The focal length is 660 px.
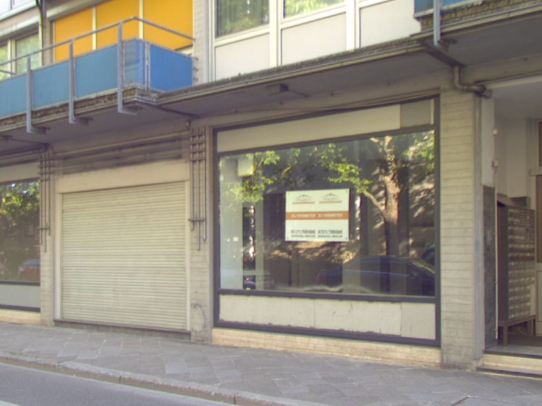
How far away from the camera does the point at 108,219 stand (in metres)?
11.8

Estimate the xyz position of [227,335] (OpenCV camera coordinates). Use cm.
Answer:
(-67, 199, 1012)

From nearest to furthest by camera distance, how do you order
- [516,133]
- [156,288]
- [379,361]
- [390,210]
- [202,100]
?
[379,361]
[202,100]
[516,133]
[156,288]
[390,210]

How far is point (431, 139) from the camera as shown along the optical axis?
952 centimetres

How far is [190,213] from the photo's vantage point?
10.7 metres

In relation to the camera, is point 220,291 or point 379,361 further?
point 220,291

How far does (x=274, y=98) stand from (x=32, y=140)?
17.1 ft

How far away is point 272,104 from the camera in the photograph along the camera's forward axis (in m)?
9.80

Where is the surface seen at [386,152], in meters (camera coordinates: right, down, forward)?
(1.72, -0.73, 10.47)

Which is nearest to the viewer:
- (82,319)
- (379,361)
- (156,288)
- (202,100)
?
(379,361)

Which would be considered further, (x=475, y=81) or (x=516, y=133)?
(x=516, y=133)

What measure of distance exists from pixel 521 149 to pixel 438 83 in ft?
7.69

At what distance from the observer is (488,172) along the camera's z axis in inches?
333

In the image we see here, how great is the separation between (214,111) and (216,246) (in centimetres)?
204

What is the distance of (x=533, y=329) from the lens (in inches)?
393

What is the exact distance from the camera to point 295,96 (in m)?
9.56

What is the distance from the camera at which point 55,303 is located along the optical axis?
12.5m

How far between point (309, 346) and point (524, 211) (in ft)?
11.4

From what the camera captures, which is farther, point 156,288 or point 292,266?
point 292,266

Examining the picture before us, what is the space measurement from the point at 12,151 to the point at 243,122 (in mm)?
5907

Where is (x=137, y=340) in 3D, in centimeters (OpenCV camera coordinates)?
(-225, 225, 1083)

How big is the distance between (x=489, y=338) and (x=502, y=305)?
1.79 feet

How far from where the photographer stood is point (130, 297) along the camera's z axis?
1138 cm
